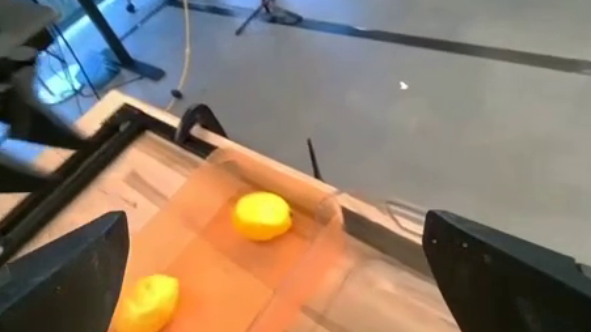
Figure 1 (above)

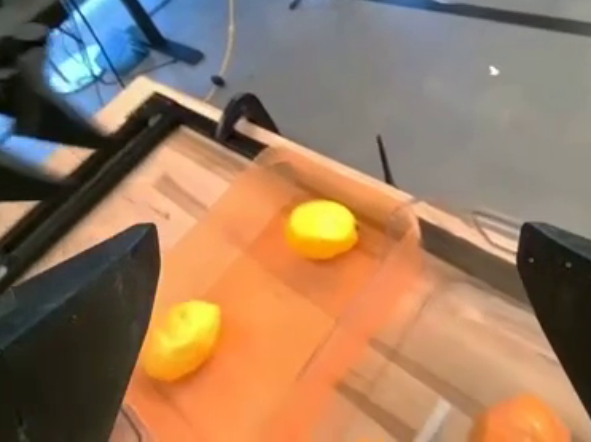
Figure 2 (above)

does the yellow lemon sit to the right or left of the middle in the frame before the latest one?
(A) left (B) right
(A)
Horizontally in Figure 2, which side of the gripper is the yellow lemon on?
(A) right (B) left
(B)
